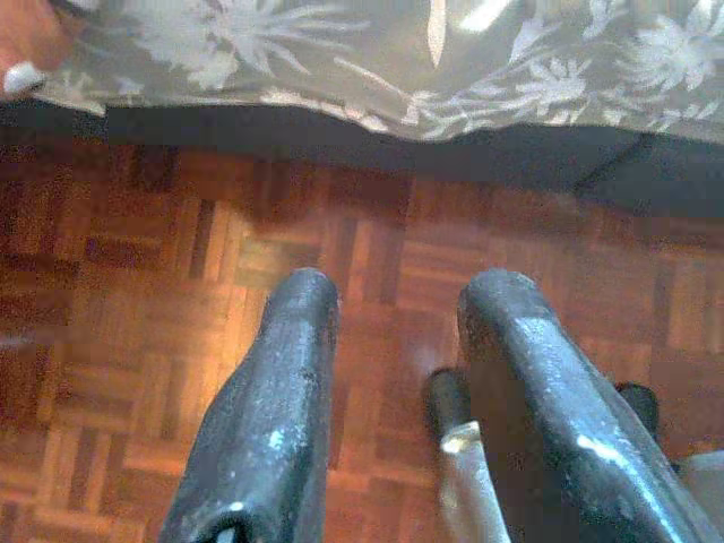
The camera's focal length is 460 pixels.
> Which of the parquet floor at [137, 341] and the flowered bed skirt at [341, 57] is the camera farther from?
In terms of distance to the camera, between the parquet floor at [137, 341] and the flowered bed skirt at [341, 57] the larger belongs to the parquet floor.
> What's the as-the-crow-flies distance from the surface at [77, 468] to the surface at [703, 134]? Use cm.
distance from the surface at [77, 468] to the surface at [703, 134] is roughly 89 cm
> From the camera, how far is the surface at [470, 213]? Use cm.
From the lens, the surface at [470, 213] is about 69 cm away.
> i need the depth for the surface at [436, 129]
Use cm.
From where the picture was taken, the surface at [436, 129] is about 41 cm away.
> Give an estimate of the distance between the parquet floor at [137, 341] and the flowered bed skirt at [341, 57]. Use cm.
The actual distance between the parquet floor at [137, 341] and the flowered bed skirt at [341, 57] is close to 55 cm.
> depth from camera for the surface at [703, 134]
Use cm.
The distance from the camera to the surface at [703, 134] is 40 cm.
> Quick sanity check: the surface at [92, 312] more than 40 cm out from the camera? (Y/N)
Y
